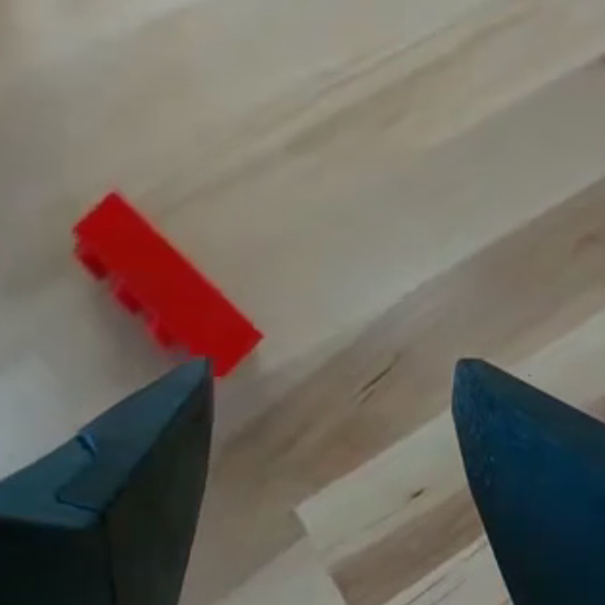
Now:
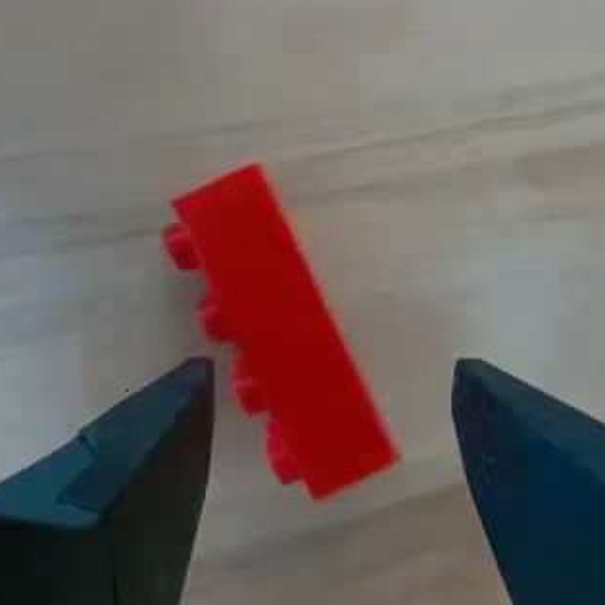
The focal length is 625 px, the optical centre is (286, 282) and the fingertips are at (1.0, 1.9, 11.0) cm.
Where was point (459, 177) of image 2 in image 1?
[251, 166]
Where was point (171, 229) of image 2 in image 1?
[79, 247]
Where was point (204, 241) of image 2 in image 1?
[103, 248]
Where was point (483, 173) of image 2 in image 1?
[265, 158]
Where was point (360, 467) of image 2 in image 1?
[245, 348]
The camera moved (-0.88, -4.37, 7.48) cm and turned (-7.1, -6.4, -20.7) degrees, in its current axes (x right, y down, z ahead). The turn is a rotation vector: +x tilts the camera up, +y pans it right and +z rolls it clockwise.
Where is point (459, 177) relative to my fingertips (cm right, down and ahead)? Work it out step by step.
Same point in image 1: (251, 166)
Lens distortion: small
With the camera's turn undone = (251, 166) rotated by (7.1, 6.4, 20.7) degrees = (379, 92)
Disparity in y = 92 - 177 = -85 px
Pixels from centre = 92 - 282 = -190 px
Depth = (focal length × move down - pixels from centre × move ahead) / disparity = (625 × (-4.37) - (-190) × 7.48) / (-85) = (-2731.25 - (-1421.2)) / (-85) = -1310.05 / (-85) = 15.4 cm
Right of the camera = (x - centre x) × depth / focal length = (459 - 286) × 15.4 / 625 = 4.3 cm
Down from the camera = (y - centre y) × depth / focal length = (177 - 282) × 15.4 / 625 = -2.6 cm
Offset = (right, down, depth) - fingertips = (4.3, -2.6, 15.4) - (1.0, 1.9, 11.0) = (3.3, -4.5, 4.4) cm
Between the fingers? no
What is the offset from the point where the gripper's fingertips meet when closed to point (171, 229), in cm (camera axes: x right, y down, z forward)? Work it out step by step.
Same point in image 1: (79, 247)
Lens distortion: small
With the camera's turn undone = (79, 247) rotated by (7.1, 6.4, 20.7) degrees = (188, 113)
Disparity in y = 113 - 229 = -116 px
Pixels from centre = 113 - 282 = -169 px
Depth = (focal length × move down - pixels from centre × move ahead) / disparity = (625 × (-4.37) - (-169) × 7.48) / (-116) = (-2731.25 - (-1264.12)) / (-116) = -1467.13 / (-116) = 12.6 cm
Right of the camera = (x - centre x) × depth / focal length = (171 - 286) × 12.6 / 625 = -2.3 cm
Down from the camera = (y - centre y) × depth / focal length = (229 - 282) × 12.6 / 625 = -1.1 cm
Offset = (right, down, depth) - fingertips = (-2.3, -1.1, 12.6) - (1.0, 1.9, 11.0) = (-3.3, -3.0, 1.6) cm
Between the fingers? no
